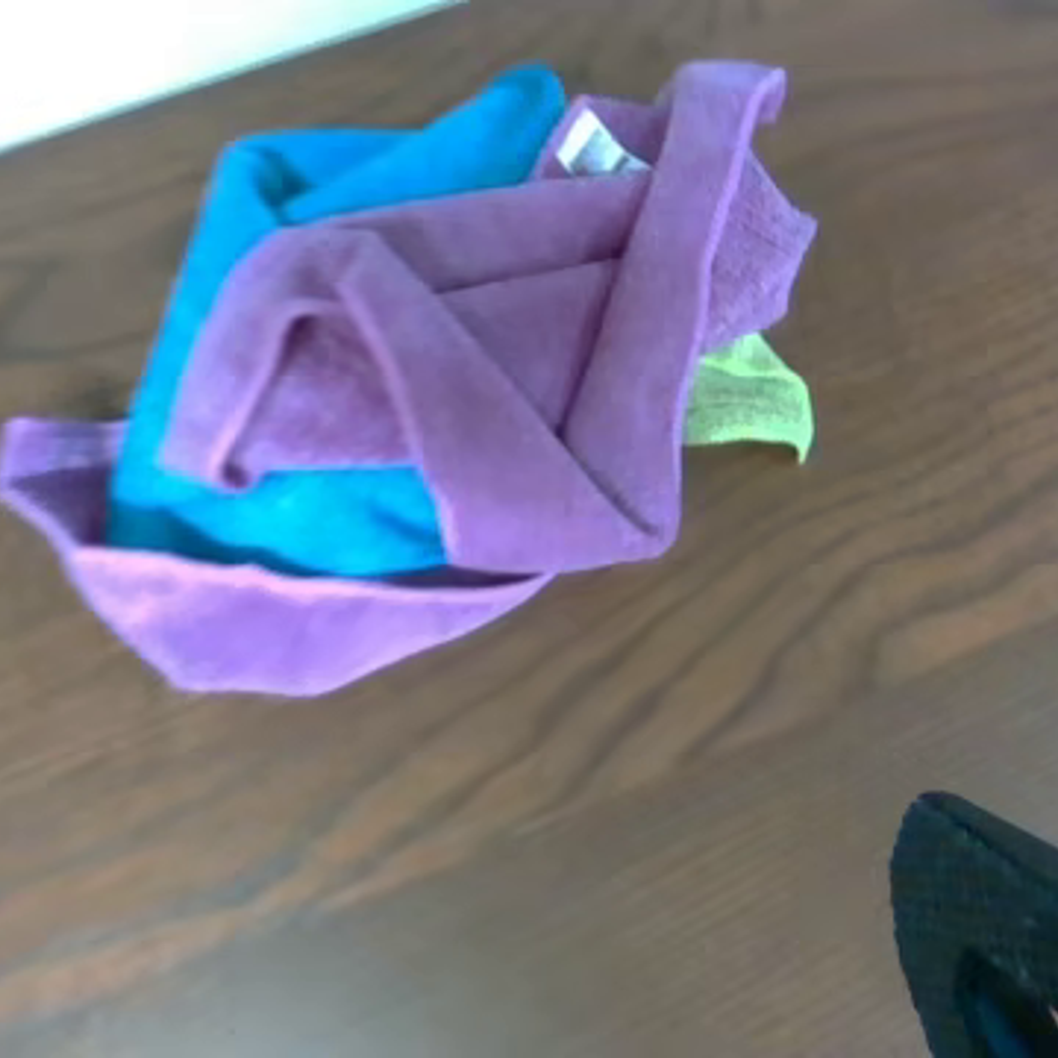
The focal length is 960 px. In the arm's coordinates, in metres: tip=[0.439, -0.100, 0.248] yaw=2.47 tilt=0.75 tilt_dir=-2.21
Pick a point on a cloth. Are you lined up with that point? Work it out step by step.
Cloth: pixel (342, 518)
Going straight down, the gripper lands at: (436, 850)
Gap right in the picture ≈ -0.031 m
Gap up in the picture ≈ 0.105 m
Picture right, in the arm's axes = (cos(yaw), sin(yaw)) = (cos(2.47), sin(2.47)) = (-0.783, 0.622)
Picture up, in the arm's axes = (-sin(yaw), cos(yaw)) = (-0.622, -0.783)
Move = gap right · picture right + gap up · picture up = -0.031 · (-0.783, 0.622) + 0.105 · (-0.622, -0.783) = (-0.041, -0.101) m
Target = tip + move = (0.439, -0.100) + (-0.041, -0.101) = (0.398, -0.201) m
Length of the move = √((-0.041)² + (-0.101)²) = 0.109 m
Lined up (within 0.02 m)? 0.109 ≥ 0.02, so no
